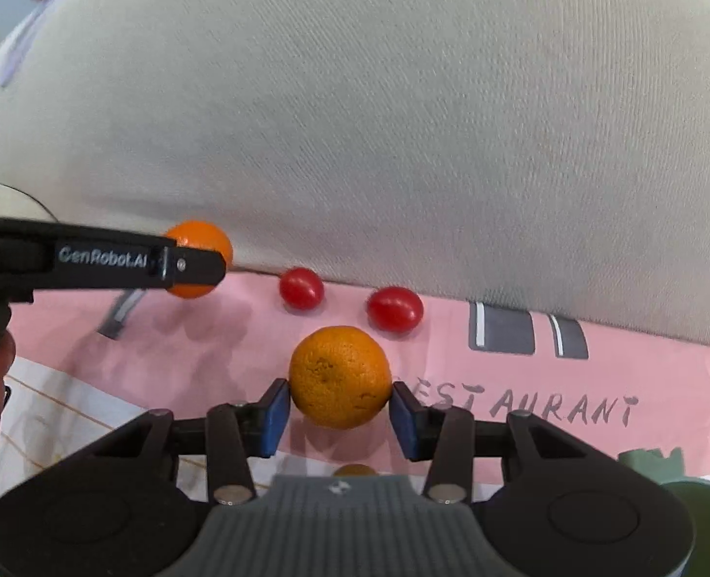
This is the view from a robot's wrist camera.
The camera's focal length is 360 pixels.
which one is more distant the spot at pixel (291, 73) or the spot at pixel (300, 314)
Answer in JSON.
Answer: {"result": "spot at pixel (300, 314)"}
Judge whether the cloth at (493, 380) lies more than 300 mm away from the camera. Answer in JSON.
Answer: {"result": false}
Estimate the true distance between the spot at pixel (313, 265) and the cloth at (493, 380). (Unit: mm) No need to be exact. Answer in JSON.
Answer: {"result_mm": 135}
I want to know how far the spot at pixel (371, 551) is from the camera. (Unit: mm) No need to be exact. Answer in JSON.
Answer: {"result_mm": 41}
